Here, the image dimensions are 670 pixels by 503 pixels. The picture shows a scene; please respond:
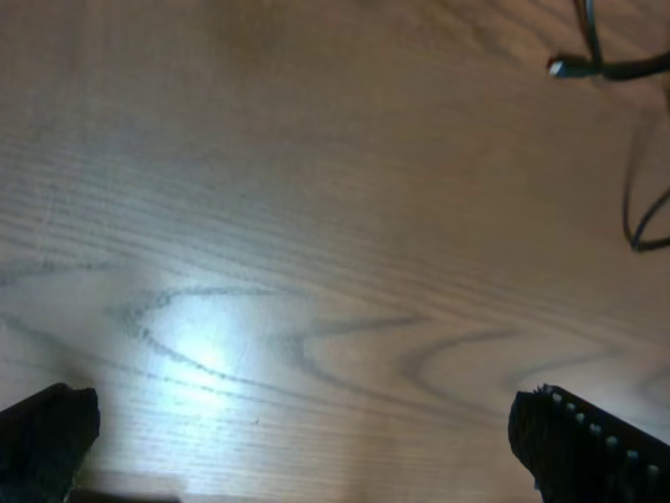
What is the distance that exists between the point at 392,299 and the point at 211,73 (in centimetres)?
19.1

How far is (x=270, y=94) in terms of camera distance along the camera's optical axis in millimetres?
259

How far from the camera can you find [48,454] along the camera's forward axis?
80 millimetres

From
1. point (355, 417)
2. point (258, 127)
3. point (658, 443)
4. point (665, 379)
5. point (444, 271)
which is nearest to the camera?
point (658, 443)

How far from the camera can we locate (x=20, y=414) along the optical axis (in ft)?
0.244

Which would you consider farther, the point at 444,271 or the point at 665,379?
the point at 665,379

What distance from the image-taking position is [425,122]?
0.947 ft

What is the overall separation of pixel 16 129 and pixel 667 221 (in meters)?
0.453

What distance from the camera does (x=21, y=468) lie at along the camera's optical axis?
0.241 feet

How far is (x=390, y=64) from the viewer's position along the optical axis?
0.888ft

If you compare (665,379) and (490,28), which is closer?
(490,28)

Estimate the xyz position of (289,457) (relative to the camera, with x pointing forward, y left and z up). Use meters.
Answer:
(0.358, 0.036, -0.164)

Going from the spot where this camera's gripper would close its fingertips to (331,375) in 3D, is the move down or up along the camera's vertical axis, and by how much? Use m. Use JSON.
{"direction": "down", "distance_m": 0.058}

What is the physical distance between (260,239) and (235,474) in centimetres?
19.5

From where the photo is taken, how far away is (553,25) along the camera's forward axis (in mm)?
288

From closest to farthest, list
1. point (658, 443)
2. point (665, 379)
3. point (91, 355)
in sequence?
point (658, 443)
point (91, 355)
point (665, 379)

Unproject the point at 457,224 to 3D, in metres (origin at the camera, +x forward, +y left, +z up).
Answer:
(0.320, -0.084, 0.019)

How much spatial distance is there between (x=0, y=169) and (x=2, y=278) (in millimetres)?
66

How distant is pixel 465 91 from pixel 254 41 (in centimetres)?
13.3

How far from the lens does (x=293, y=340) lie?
12.63 inches

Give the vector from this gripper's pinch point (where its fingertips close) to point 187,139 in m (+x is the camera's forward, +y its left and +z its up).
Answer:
(0.161, 0.078, 0.099)

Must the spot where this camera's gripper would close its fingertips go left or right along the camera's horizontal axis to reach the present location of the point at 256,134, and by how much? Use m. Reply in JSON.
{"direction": "left", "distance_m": 0.040}

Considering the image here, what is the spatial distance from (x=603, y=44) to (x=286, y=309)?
26.9 cm

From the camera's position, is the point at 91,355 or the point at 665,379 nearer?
the point at 91,355

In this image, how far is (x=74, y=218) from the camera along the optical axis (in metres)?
0.256

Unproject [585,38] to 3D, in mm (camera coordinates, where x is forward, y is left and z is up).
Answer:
(296, -159, 135)

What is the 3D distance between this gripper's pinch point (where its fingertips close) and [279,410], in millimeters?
261
